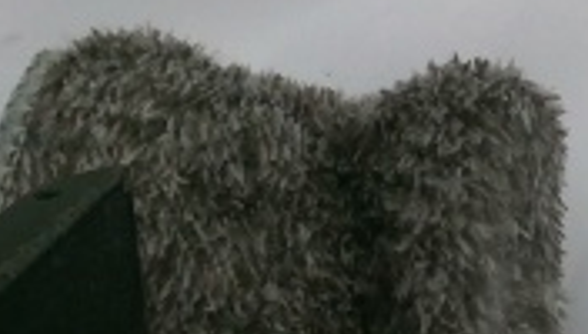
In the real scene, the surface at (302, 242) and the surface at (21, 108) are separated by 0.058m, point to point.
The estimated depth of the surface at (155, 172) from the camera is 0.143m.
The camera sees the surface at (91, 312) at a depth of 0.085m.
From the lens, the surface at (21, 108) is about 0.142m away.
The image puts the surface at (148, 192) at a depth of 0.143m.
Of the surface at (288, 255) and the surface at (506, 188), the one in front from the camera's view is the surface at (506, 188).
